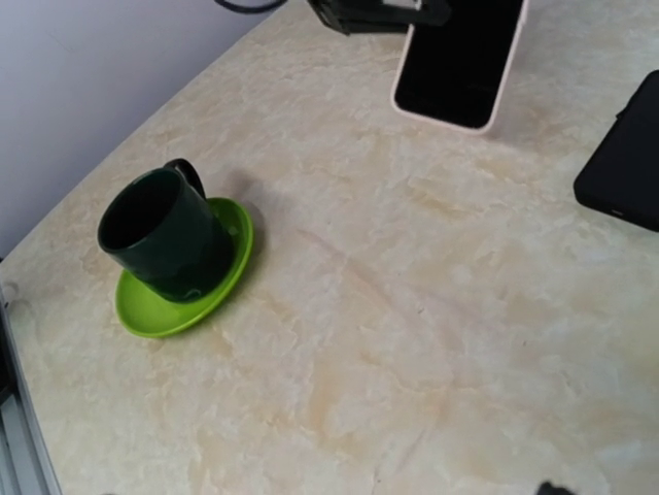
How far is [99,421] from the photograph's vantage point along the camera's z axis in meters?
0.411

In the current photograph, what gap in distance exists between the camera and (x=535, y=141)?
393 millimetres

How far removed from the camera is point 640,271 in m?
0.294

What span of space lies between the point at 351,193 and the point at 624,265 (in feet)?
0.747

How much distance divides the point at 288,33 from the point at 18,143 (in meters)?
0.412

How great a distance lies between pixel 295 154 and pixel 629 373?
36.3 centimetres

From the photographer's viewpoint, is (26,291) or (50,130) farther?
(50,130)

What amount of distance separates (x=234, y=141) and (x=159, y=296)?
209mm

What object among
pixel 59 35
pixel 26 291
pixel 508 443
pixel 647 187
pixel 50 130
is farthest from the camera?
pixel 50 130

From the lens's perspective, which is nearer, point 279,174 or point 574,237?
point 574,237

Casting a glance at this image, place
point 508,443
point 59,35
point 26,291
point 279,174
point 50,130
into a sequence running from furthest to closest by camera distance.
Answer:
point 50,130 > point 59,35 > point 26,291 > point 279,174 > point 508,443

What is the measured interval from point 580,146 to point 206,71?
0.561 metres

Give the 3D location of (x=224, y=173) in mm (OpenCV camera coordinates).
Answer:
(-106, -79, 553)

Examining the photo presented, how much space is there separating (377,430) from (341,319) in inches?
3.54

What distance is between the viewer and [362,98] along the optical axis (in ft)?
1.732

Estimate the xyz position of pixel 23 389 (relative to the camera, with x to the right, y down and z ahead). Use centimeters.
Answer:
(-30.8, 14.4, 48.3)

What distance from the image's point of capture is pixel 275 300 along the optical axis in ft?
1.347

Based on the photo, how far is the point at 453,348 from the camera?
12.62 inches

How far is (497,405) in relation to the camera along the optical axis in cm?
28.6

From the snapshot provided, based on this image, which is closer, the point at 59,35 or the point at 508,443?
the point at 508,443

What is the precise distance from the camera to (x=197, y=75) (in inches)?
29.71

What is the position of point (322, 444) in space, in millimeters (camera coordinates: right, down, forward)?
(-1, 124, 318)

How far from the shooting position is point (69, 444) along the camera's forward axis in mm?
409
